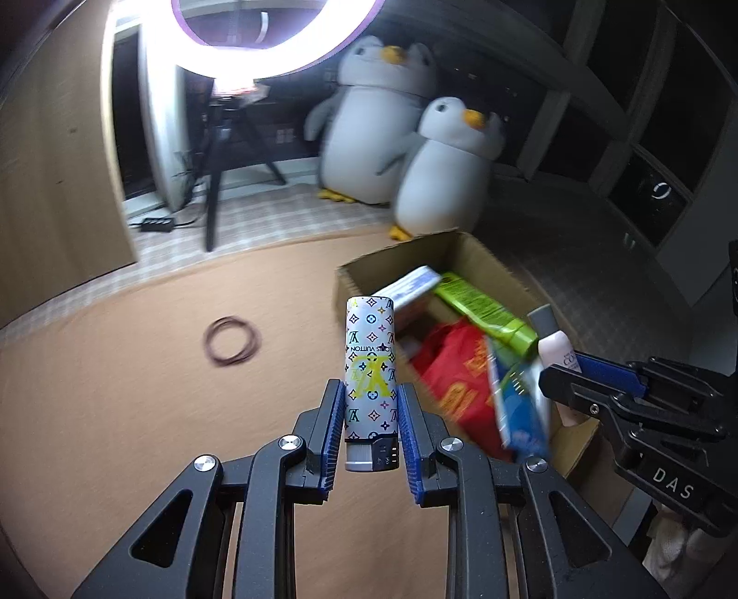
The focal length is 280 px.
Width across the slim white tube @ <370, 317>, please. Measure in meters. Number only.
0.022
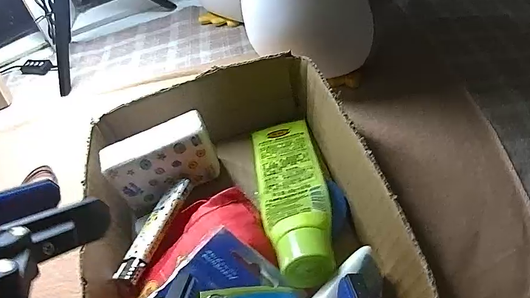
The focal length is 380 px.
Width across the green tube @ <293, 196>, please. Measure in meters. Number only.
0.040
